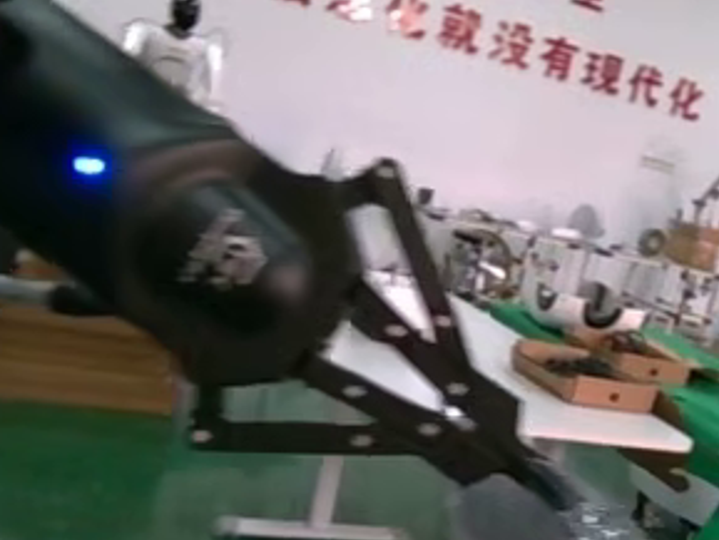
- distance camera to the spot at pixel (501, 466): 0.30 m.
- the spot at pixel (700, 202) observed depth: 6.50 m.
- distance from camera to the spot at pixel (88, 389): 3.41 m.
- the spot at pixel (364, 135)-the spot at pixel (85, 374) closer to camera: The spot at pixel (85, 374).
- measured depth of the spot at pixel (503, 150): 6.28 m.
- depth reading for the spot at pixel (404, 63): 6.06 m.
